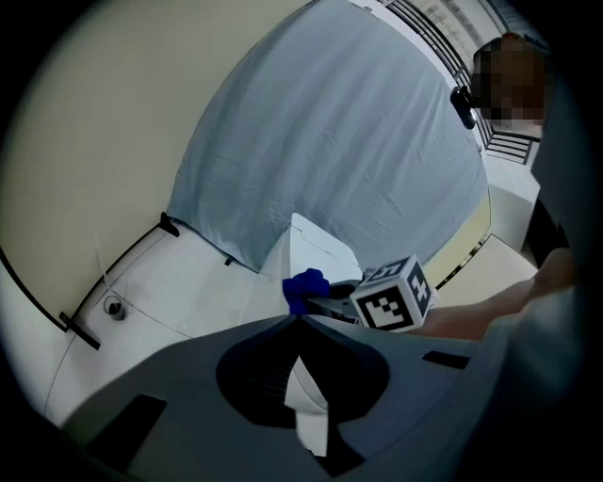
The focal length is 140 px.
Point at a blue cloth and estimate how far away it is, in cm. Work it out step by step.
Position in the image: (303, 287)
Edges: (286, 300), (328, 282)
Span in pixels = √((328 - 286)² + (300 - 282)²) = 46 px
Real span ≈ 9.1 cm
Distance = focal length · real span / span in pixels = 140 · 9.1 / 46 = 27.7 cm
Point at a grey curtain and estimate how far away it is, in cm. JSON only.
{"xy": [329, 141], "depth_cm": 60.8}
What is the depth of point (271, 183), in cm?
69.8
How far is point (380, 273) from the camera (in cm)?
17.1
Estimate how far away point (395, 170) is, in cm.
66.5
